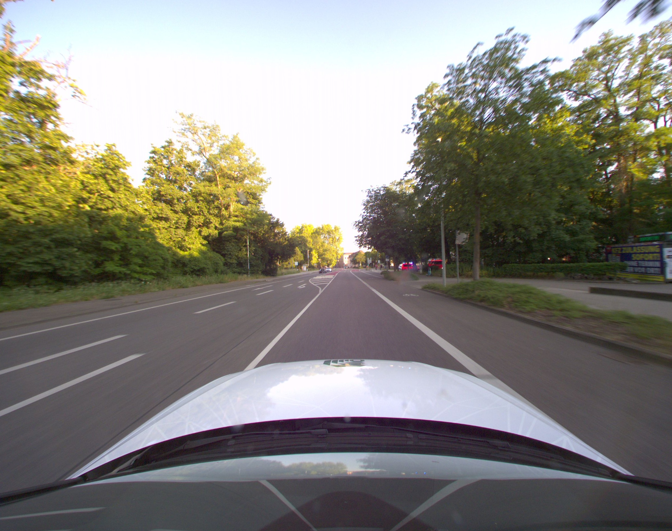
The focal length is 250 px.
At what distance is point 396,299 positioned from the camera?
1137 centimetres

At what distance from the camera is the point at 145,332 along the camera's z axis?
6431mm

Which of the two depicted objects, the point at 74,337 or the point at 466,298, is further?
the point at 466,298

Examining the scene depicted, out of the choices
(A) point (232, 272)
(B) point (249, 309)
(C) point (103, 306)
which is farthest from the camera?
(A) point (232, 272)

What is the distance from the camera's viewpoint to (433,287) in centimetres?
1512

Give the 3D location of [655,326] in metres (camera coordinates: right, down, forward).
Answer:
(5.93, 1.17, 4.75)

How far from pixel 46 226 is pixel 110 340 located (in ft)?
43.4

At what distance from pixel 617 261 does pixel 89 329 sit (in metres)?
29.6

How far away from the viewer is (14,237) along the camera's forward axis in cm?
1260

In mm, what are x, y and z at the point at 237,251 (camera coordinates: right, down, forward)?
(-14723, -1786, 35834)

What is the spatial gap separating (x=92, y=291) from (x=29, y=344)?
11.2 m

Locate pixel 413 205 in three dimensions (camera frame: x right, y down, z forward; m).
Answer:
(3.85, -3.07, 13.33)

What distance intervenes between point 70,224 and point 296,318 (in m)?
16.1

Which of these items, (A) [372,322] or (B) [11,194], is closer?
(A) [372,322]

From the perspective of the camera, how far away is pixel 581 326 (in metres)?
5.64

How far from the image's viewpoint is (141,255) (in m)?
18.9

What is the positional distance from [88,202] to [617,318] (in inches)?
1110

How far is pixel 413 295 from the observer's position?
1318 cm

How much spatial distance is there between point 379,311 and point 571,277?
73.8 ft

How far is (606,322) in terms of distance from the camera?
18.9 ft

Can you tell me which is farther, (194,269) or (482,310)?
(194,269)

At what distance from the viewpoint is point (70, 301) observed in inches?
519

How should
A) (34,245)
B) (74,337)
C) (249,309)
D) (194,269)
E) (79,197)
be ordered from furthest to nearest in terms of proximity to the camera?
1. (194,269)
2. (79,197)
3. (34,245)
4. (249,309)
5. (74,337)
